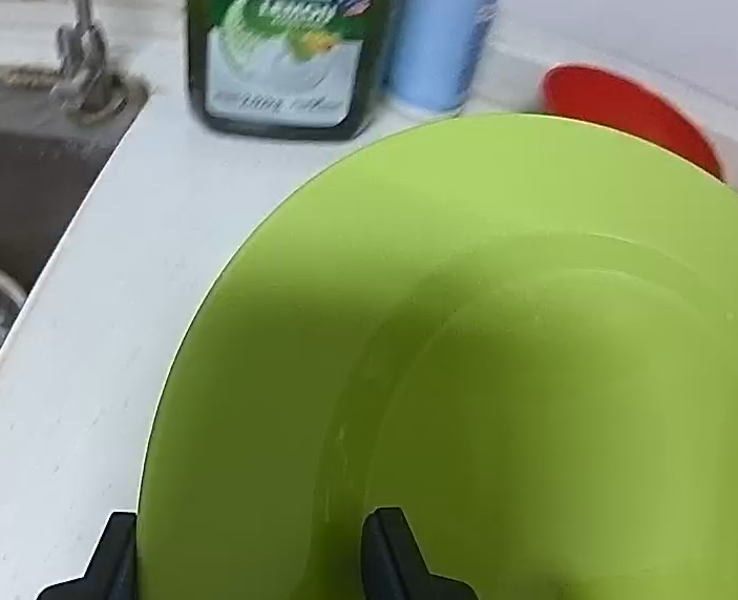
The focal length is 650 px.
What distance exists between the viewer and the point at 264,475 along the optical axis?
0.383ft

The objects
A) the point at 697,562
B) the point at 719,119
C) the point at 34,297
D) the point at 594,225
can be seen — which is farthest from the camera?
the point at 719,119

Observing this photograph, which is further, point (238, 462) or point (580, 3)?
point (580, 3)

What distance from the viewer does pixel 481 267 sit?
15.9 centimetres

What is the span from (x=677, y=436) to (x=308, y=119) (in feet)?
0.872

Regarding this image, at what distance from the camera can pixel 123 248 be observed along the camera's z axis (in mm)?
298

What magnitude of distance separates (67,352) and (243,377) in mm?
170

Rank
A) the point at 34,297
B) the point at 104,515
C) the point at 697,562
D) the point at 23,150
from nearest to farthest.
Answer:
the point at 697,562 → the point at 104,515 → the point at 34,297 → the point at 23,150

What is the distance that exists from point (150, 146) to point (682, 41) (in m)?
0.369

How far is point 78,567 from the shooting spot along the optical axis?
0.201 m

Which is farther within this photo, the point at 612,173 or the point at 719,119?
the point at 719,119

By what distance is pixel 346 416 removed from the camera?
132 millimetres

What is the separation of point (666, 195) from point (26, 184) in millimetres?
395

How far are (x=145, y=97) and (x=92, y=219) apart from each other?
12.3cm

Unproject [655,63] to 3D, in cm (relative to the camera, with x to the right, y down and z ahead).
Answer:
(21.3, -17.3, 41.6)

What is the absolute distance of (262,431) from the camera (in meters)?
0.121

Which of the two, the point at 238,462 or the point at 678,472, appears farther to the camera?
the point at 678,472

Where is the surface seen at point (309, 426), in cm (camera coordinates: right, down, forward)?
(-1.2, 2.5, 12.6)

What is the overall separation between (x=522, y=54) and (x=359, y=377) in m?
0.359

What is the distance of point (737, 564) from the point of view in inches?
5.63

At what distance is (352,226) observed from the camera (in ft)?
0.479

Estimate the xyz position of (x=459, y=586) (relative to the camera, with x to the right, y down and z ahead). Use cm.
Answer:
(1.5, 4.4, 9.2)

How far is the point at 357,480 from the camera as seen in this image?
13.0cm
